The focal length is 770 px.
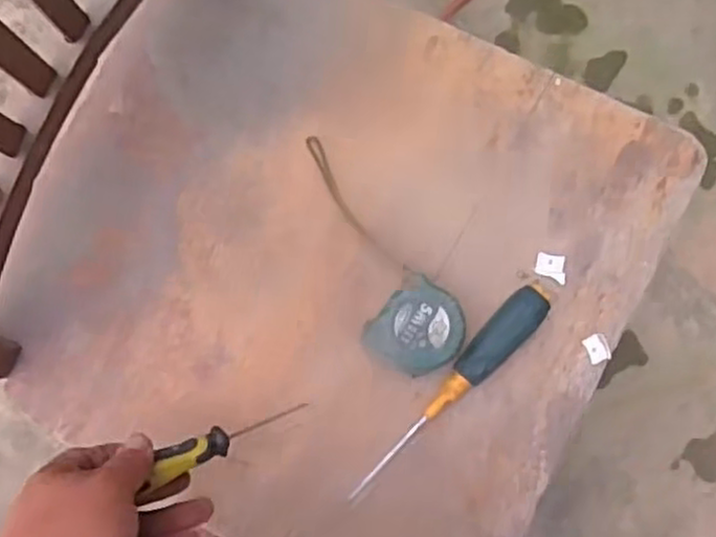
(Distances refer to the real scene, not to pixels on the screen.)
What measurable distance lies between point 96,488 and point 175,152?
266mm

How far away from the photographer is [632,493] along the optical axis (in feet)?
3.575

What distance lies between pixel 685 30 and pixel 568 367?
72.8 centimetres

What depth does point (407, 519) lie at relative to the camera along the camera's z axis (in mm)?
587

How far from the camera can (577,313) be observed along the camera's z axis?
60.1 cm

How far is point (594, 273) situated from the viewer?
23.74 inches

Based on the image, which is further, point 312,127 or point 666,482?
point 666,482

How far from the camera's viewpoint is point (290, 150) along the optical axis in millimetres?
593

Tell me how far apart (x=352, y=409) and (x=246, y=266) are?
0.134 metres

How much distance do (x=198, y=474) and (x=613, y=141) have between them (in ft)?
1.353

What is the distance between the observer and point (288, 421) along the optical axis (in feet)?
1.920

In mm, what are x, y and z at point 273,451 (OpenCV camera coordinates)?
(-63, 139, 583)

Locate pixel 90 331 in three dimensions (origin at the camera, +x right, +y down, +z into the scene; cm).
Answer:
(-19.4, 4.7, 57.8)

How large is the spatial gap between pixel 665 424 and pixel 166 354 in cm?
79.1

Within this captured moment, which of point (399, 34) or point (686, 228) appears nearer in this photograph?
point (399, 34)

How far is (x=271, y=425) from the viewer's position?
0.584 metres

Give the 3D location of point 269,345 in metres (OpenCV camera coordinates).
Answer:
(-0.066, 0.059, 0.588)

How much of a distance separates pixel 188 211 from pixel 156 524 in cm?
22.6

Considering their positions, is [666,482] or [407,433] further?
[666,482]

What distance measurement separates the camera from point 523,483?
1.959 ft

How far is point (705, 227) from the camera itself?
1.117 meters
